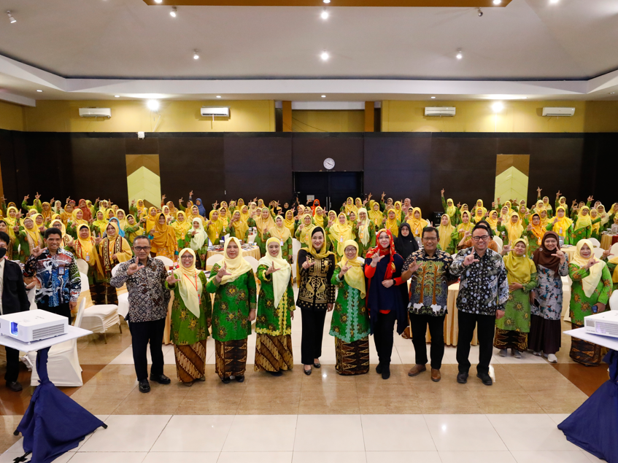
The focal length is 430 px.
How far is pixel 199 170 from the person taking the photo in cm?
1560

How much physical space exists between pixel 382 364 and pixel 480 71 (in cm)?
1128

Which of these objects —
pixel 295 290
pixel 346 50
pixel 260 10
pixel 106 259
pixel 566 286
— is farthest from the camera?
pixel 346 50

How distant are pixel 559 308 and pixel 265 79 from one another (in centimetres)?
1155

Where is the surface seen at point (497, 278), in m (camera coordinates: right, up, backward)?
(1.83, -0.46, -4.07)

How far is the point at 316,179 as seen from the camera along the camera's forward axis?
1587 cm

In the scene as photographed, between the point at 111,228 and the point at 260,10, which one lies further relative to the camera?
the point at 260,10

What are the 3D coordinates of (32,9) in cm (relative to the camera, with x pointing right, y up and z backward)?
(-559, 452, -899)

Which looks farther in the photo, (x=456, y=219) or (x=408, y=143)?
(x=408, y=143)

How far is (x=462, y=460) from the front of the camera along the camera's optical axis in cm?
313

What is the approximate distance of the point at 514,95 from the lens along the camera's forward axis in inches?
535

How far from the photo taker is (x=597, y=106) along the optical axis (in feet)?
48.7

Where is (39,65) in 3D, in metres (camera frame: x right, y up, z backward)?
(-7.43, 4.57, -12.22)

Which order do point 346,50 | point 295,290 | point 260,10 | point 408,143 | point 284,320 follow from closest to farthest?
point 284,320, point 295,290, point 260,10, point 346,50, point 408,143

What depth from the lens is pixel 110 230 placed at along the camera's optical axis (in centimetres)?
676

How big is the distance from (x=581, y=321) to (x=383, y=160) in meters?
11.1

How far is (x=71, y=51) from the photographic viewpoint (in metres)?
11.6

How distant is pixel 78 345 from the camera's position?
555cm

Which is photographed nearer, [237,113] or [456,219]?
[456,219]

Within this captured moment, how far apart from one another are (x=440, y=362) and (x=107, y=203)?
450 inches

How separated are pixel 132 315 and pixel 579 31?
37.4 ft

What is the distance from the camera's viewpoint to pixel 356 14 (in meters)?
9.78

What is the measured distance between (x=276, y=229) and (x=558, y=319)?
16.9ft
